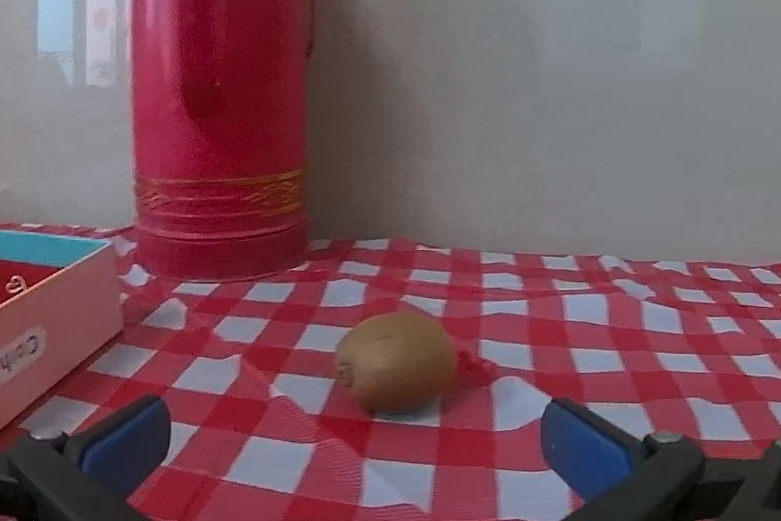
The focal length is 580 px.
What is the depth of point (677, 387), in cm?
27.7
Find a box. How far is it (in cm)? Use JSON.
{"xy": [21, 307], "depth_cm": 24.3}
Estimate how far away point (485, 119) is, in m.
0.506
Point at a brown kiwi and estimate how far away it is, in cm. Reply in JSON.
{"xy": [395, 360], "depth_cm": 25.2}
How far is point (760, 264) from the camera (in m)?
0.488
